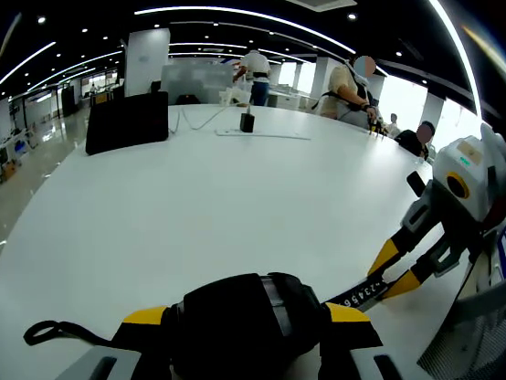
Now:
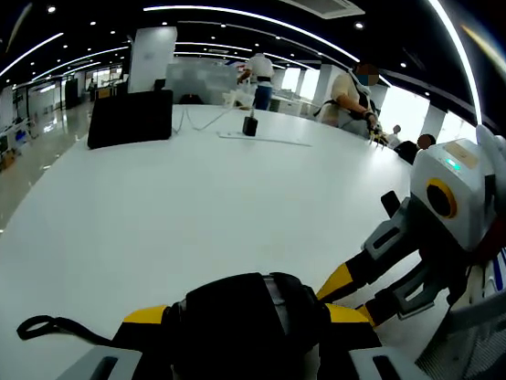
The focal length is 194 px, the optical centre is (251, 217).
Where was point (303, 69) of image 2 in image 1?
[299, 63]
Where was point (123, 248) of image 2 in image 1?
[124, 252]
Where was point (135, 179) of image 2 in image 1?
[134, 182]
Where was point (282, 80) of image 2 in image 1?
[279, 75]
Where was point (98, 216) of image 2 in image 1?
[98, 221]
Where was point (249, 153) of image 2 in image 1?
[248, 150]
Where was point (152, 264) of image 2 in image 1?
[153, 267]
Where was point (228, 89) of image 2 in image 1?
[225, 87]
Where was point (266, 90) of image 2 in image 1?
[263, 86]
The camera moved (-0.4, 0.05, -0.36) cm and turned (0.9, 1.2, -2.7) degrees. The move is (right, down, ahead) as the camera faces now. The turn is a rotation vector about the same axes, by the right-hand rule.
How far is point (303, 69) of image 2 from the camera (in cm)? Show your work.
Same point in image 1: (299, 63)
Lens distortion: too large to triangulate
Depth by eye ≈ 503.0 cm
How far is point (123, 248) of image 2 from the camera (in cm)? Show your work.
Same point in image 1: (124, 252)
Lens distortion: too large to triangulate
Depth by eye ≈ 17.8 cm
